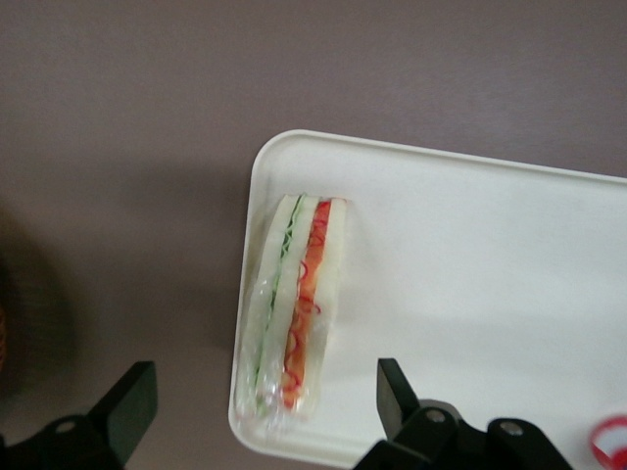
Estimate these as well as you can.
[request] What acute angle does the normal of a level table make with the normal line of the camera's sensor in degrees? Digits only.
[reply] 13
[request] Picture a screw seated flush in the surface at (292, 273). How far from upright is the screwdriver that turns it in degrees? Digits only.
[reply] 46
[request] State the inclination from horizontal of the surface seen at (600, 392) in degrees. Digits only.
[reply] 1
